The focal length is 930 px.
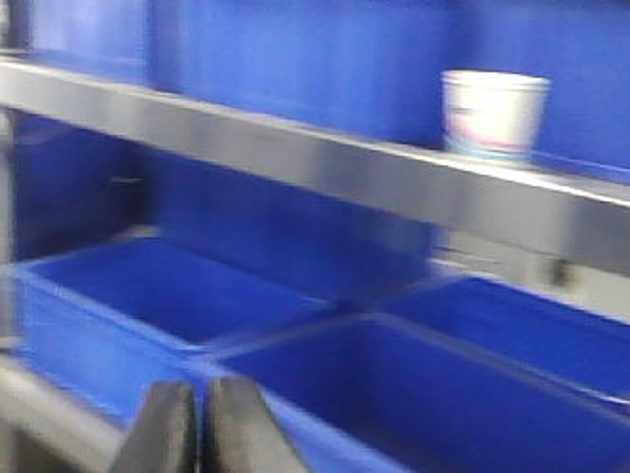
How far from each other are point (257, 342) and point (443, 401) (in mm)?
292

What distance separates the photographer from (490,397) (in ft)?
4.36

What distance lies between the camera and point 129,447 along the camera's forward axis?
96 mm

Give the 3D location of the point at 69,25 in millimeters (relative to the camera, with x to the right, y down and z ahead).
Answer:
(-361, -311, 1341)

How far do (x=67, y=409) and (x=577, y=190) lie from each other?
34.73 inches

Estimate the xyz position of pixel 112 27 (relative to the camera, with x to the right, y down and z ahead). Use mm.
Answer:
(-278, -289, 1264)

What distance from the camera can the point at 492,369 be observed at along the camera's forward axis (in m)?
1.32

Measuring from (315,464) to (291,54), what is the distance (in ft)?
1.57

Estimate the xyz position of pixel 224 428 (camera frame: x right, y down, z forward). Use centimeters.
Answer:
(-1.0, 2.1, 10.1)

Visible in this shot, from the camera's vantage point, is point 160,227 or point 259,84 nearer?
point 259,84

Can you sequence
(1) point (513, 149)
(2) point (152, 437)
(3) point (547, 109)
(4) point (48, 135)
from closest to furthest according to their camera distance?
(2) point (152, 437), (1) point (513, 149), (3) point (547, 109), (4) point (48, 135)

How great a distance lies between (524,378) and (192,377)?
0.44 m

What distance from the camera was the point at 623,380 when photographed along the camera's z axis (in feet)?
4.57

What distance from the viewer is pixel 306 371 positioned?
1.35 metres

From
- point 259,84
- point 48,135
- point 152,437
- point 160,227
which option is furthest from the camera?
point 160,227

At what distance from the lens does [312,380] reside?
1.36 m

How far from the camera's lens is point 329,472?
110.3 cm

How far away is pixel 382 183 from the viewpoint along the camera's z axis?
2.975 ft

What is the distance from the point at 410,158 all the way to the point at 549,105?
18.6 centimetres

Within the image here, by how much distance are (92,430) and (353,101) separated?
65.7 centimetres

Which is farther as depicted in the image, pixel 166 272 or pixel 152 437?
pixel 166 272

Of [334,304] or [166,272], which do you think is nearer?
[334,304]

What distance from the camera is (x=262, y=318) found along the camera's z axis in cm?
157.0
